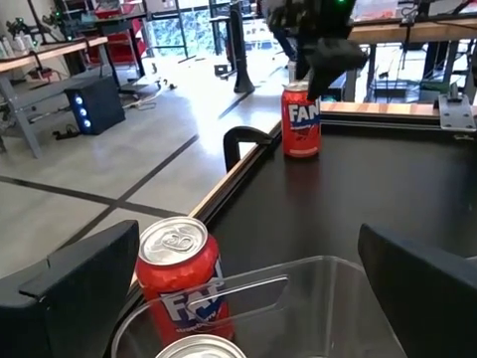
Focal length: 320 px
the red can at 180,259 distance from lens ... 22.6cm.
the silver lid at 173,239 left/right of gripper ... Left.
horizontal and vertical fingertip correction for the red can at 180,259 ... Left by 4.0cm and down by 7.2cm.
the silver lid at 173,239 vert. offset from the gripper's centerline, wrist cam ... Down by 6.9cm.
